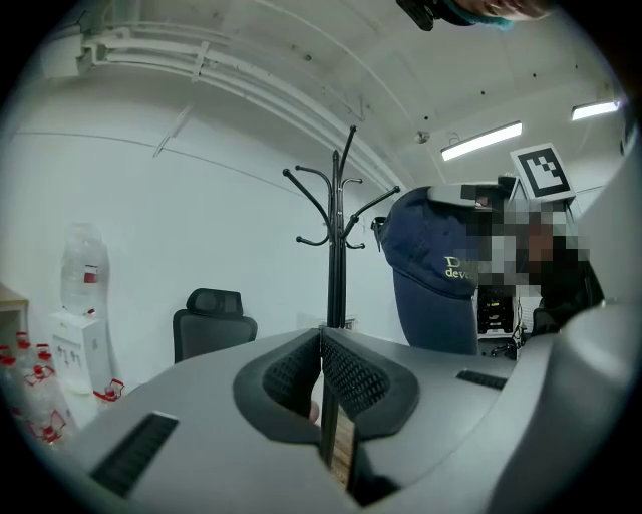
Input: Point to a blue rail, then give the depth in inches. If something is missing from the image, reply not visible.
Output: not visible
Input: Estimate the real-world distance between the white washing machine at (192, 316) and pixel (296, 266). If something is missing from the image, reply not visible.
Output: not visible
